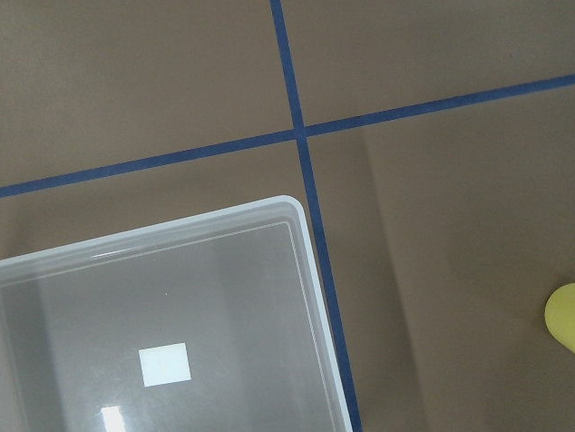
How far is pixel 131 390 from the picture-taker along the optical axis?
0.396 meters

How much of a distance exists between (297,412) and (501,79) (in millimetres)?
362

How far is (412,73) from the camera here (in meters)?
0.394

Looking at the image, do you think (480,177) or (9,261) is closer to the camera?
(9,261)

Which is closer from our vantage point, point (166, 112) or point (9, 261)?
point (9, 261)

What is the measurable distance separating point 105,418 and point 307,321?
0.697 ft

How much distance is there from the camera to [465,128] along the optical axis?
1.284 feet

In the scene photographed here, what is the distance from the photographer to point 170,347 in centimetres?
39.6

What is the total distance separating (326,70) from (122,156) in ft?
0.692

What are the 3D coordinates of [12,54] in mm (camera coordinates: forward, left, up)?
(412, 270, 159)

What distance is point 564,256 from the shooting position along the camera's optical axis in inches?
15.15

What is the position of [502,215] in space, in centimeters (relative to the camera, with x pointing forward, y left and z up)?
(38.8, -19.8, 0.0)

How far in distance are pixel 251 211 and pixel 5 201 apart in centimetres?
26.9

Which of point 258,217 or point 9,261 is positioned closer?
point 9,261

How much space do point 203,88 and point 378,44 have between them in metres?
0.170

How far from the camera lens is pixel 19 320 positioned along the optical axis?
0.403 metres

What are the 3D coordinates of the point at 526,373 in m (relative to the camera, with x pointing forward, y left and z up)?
(0.383, -0.218, -0.144)

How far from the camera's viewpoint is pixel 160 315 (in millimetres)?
397

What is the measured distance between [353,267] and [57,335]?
288 millimetres

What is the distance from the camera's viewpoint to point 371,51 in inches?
15.62

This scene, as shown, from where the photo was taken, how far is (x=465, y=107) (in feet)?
1.285
